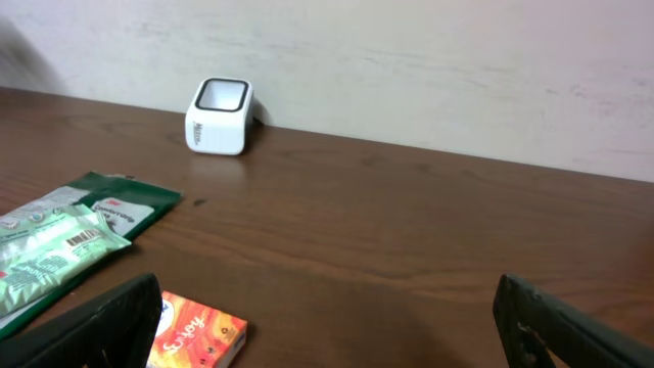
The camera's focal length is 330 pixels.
fingertips to the red packet, full move in tool frame pls
Reply in plain English.
=> In gripper coordinates, the offset from the fingertips to the red packet is 8.3cm to the left, 11.3cm down and 8.7cm forward.
tcp to the barcode @ x=87, y=235 along the approach axis, how far
Reply in plain English.
=> Only counting the approach direction, the barcode @ x=87, y=235 is forward of the fingertip plane by 17.2cm.
Test item: indicate whether the barcode @ x=87, y=235 is located left or right of the gripper. Reply in plain English.
=> Relative to my fingers, the barcode @ x=87, y=235 is on my left.
lateral delta fingertips to the small white scanner
Reply in plain English.
=> Compared with the fingertips, the small white scanner sits off to the side by 15.6cm to the left.
I need the approach-axis distance from the fingertips to the small white scanner. Reply in plain English.
=> To be level with the small white scanner, the gripper must still advance 40.8cm.
